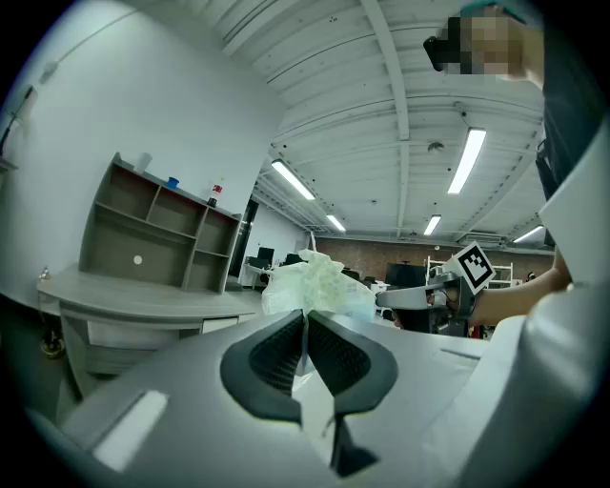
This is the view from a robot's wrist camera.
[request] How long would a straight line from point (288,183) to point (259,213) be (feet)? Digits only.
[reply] 5
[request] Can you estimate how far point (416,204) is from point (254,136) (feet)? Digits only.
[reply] 12
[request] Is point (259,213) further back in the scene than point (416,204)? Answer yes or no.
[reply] yes
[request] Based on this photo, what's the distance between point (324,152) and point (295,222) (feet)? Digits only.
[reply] 10
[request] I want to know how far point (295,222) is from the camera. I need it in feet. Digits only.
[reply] 17
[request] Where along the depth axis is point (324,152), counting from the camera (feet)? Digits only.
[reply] 7
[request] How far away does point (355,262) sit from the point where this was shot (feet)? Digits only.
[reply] 17
